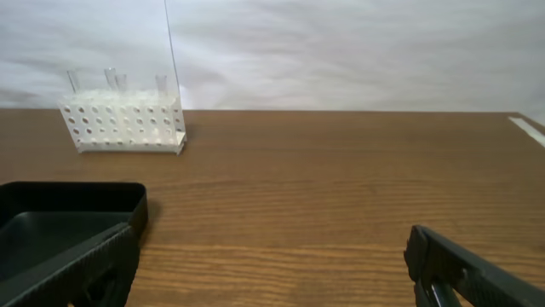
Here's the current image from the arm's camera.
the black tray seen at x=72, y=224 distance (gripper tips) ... 34.4 cm
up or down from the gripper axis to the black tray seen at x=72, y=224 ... down
